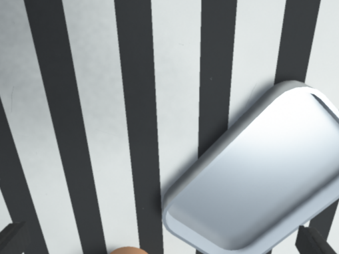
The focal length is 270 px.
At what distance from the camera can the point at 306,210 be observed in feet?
0.808

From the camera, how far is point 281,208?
25.8 centimetres

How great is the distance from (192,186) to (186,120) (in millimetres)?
65

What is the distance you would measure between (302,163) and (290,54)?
0.099 metres

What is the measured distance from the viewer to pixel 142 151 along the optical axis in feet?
0.779

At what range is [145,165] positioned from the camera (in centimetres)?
24.3

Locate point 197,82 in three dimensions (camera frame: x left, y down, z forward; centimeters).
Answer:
(-2.2, -3.5, 21.4)

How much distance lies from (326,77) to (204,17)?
108mm

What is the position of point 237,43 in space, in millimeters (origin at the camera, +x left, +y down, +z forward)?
(-51, -62, 204)

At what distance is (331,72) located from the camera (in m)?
0.211

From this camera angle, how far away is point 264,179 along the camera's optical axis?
245 millimetres

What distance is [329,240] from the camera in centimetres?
27.9

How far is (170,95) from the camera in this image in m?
0.218

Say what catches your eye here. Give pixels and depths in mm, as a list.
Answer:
- tray [266, 175]: 244 mm
